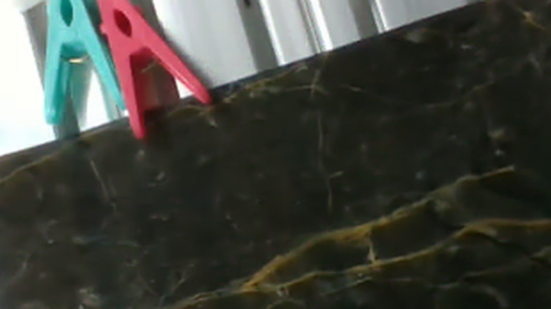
Give the depth of the surface at (x=274, y=84) relative to the camera. Use a full sentence.
Answer:
Looking through the camera, the surface at (x=274, y=84) is about 11.2 inches away.
Range to the surface at (x=541, y=269)? Use a full sentence.
Answer:
The depth of the surface at (x=541, y=269) is 10.2 inches.
i need the depth for the surface at (x=429, y=171)
Use a full sentence.
Answer:
The estimated depth of the surface at (x=429, y=171) from the camera is 10.8 inches.
Give me the range from the camera to the surface at (x=103, y=206). Use a full sentence.
Answer:
The surface at (x=103, y=206) lies at roughly 11.0 inches from the camera.
How far is the surface at (x=352, y=135) located from the surface at (x=103, y=206)? Use a full sentence.
Answer:
Going straight from the surface at (x=352, y=135) to the surface at (x=103, y=206) covers 3.6 inches.
